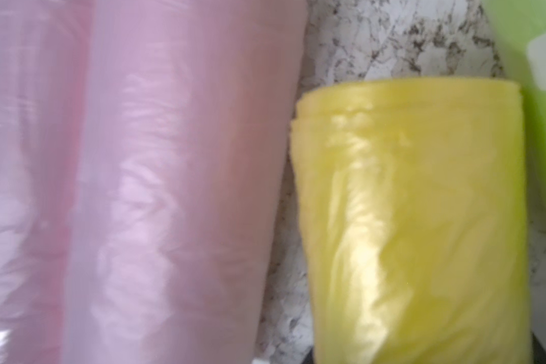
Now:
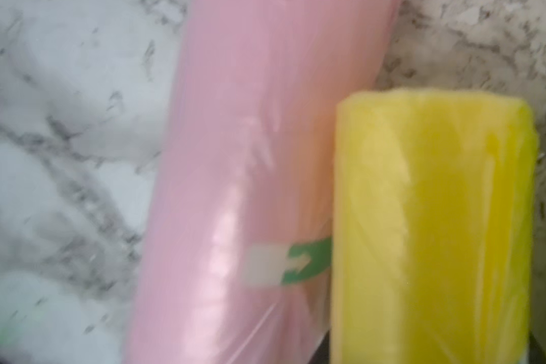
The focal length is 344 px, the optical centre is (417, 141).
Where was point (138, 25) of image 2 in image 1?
out of view
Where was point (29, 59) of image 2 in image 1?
out of view
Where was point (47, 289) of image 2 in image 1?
out of view
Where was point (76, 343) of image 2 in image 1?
out of view
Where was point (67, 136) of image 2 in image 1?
out of view
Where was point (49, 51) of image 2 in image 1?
out of view
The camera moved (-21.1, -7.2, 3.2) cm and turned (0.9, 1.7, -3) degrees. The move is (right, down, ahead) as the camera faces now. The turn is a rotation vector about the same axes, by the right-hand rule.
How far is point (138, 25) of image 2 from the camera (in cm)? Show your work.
Match in image 1: out of view, so can't triangulate
Estimated depth: about 13.3 cm
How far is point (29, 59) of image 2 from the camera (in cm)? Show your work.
Match in image 1: out of view, so can't triangulate
Estimated depth: about 14.2 cm
